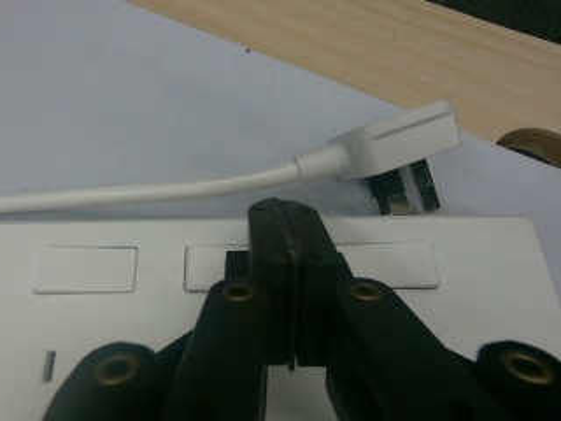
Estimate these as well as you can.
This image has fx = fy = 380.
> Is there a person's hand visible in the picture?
No, there is no hand in view.
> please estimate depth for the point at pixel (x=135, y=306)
4 inches
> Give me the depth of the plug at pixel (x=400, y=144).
5 inches
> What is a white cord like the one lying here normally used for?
Carrying electricity
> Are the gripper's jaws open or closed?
Closed
